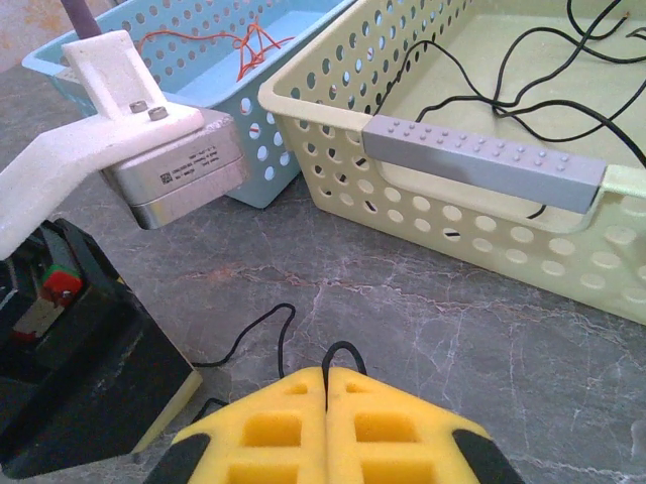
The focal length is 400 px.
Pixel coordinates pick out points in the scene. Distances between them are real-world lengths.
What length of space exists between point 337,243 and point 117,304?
0.13 meters

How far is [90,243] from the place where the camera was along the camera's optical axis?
135 millimetres

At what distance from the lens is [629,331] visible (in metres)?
0.16

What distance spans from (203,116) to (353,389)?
98 millimetres

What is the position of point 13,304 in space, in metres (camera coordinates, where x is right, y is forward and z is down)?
(-0.076, 0.095, 0.016)

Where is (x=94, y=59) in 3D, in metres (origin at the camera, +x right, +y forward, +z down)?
(-0.072, 0.121, -0.055)

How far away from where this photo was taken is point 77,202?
0.30m

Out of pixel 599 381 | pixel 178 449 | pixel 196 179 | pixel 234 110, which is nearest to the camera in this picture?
pixel 178 449

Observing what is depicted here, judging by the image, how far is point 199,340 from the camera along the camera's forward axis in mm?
201

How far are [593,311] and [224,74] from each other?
0.36 meters

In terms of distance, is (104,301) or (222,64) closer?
(104,301)

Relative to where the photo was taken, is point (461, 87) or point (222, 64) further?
point (222, 64)

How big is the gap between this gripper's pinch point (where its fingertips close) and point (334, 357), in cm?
9.0

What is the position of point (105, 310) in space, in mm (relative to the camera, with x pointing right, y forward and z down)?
(-65, 115, 21)

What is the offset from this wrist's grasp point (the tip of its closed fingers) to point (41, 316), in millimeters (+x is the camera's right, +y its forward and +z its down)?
(-74, 7, -15)

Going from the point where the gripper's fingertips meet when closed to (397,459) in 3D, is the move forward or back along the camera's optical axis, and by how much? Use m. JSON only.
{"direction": "back", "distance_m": 0.035}

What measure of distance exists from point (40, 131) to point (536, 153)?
0.45 metres

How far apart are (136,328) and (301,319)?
8.8 centimetres

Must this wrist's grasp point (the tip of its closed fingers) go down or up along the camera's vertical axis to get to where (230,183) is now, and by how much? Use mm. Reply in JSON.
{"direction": "up", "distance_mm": 54}

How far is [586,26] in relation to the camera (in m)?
0.31

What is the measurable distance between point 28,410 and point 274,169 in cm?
16.7

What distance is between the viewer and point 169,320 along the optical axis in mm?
213

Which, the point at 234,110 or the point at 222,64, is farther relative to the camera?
the point at 222,64

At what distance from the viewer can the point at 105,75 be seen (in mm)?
123

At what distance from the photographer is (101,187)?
308 millimetres

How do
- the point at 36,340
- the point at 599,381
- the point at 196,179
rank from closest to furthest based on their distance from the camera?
the point at 36,340 < the point at 196,179 < the point at 599,381

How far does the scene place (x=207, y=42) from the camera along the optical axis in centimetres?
38.6
